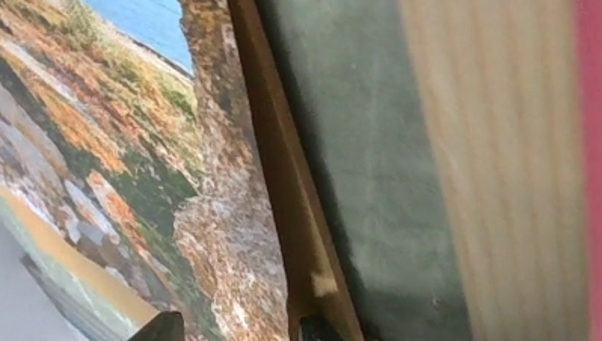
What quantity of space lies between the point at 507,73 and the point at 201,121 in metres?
0.068

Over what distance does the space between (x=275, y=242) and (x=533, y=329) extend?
5.4 cm

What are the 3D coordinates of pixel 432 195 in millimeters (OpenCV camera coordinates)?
(19, 4, 95)

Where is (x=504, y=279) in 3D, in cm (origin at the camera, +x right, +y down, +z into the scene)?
(2.9, 1.6, 9.5)

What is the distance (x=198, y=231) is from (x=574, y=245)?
4.07 inches

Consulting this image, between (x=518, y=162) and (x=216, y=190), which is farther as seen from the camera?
(x=216, y=190)

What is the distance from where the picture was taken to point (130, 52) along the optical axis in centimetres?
13.4

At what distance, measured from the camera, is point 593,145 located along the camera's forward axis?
0.071 m

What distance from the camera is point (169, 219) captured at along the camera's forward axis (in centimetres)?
17.9

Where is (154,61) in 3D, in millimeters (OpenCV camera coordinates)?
(-28, -21, 128)

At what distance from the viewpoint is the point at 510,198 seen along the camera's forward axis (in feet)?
0.276

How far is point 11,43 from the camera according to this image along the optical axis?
0.616ft

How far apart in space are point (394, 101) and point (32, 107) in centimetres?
16.3

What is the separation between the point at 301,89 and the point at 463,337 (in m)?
0.051

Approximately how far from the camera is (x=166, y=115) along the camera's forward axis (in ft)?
0.455

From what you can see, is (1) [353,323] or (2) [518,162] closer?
(2) [518,162]

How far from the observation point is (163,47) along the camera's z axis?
4.77 inches

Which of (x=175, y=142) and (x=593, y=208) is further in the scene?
(x=175, y=142)

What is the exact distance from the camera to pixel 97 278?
1.112 ft

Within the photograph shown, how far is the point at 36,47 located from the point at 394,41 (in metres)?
0.124

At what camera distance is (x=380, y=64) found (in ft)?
0.284
